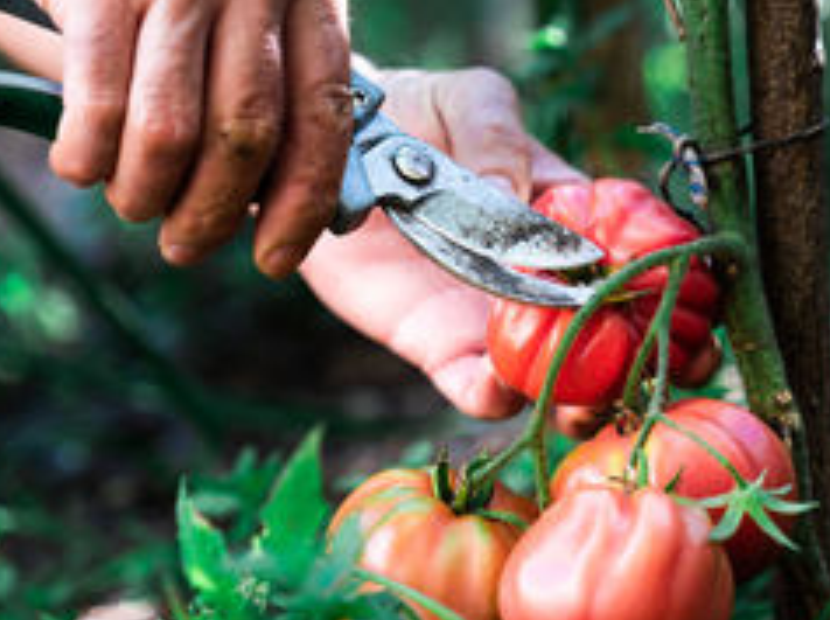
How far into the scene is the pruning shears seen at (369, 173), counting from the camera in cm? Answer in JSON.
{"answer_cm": 68.1}
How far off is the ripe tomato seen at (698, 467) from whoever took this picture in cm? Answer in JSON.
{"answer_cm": 63.2}
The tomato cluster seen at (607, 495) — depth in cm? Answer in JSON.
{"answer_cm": 61.0}
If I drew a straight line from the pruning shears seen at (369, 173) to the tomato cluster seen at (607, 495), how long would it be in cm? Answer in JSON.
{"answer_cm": 13.4}
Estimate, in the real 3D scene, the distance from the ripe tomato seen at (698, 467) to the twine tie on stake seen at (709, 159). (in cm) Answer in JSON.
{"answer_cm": 9.9}
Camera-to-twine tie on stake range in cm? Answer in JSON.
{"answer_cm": 67.1}
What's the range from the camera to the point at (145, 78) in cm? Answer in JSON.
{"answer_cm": 63.1}
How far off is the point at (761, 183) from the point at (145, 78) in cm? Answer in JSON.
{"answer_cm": 20.1}
